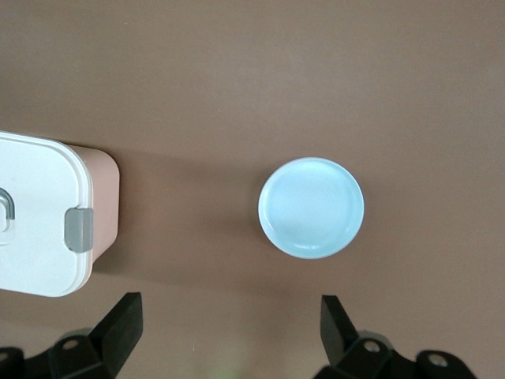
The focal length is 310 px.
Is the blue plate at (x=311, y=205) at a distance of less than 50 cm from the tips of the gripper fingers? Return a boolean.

true

